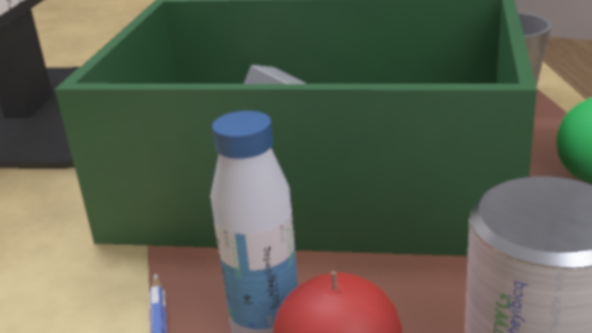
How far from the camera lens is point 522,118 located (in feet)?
1.485

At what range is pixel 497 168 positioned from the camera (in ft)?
1.545

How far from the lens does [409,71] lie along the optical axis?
65.2 cm

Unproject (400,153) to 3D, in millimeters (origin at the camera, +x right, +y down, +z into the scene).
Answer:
(66, -8, 478)

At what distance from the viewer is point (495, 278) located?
0.337m

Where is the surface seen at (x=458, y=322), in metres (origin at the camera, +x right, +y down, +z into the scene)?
(0.097, 0.093, 0.448)

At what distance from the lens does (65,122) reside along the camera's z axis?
0.509 metres

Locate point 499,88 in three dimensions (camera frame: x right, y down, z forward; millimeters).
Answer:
(120, -46, 448)

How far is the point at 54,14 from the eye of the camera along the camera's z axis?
1083 millimetres

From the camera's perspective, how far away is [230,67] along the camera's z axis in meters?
0.680

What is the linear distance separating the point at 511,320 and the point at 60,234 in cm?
35.6

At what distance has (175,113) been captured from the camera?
0.492 meters

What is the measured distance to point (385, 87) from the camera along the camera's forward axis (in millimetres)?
462
